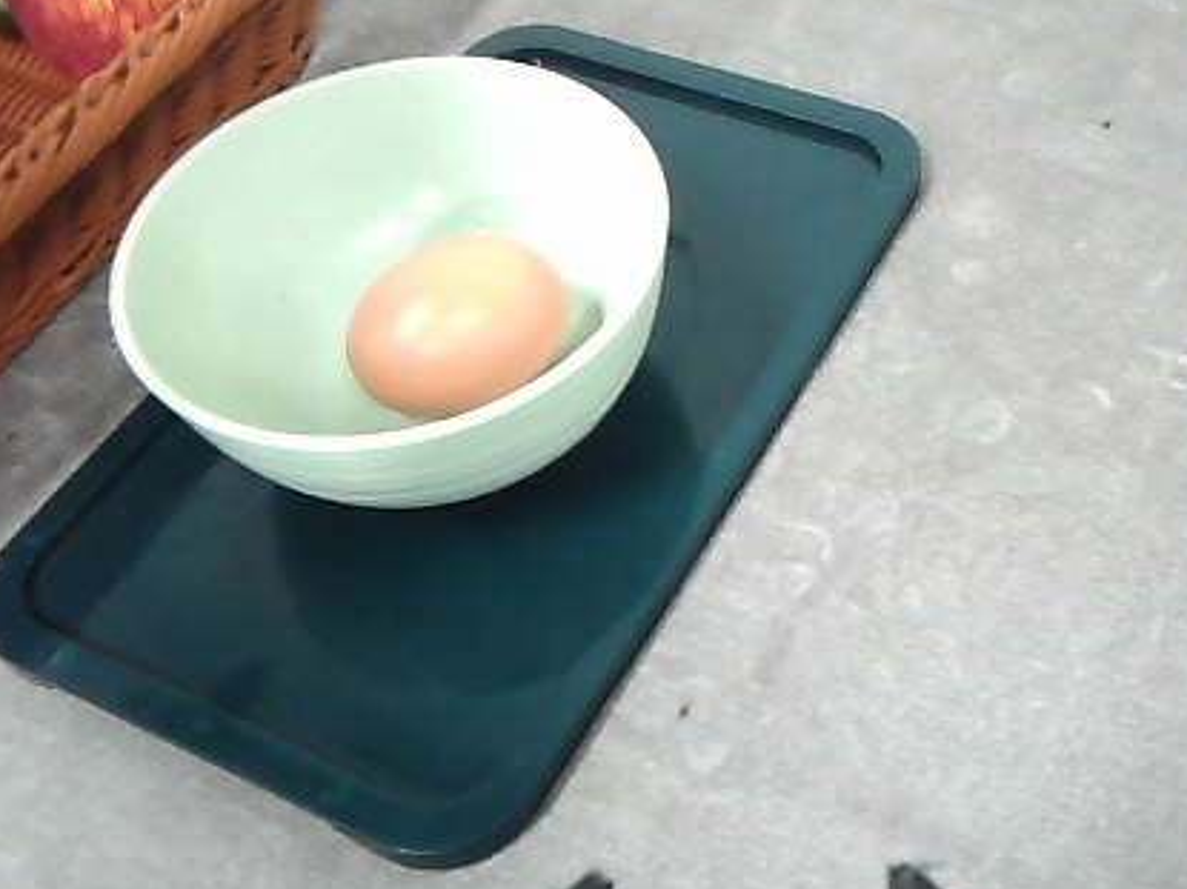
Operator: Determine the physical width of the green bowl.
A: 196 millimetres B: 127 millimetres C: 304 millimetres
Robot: B: 127 millimetres
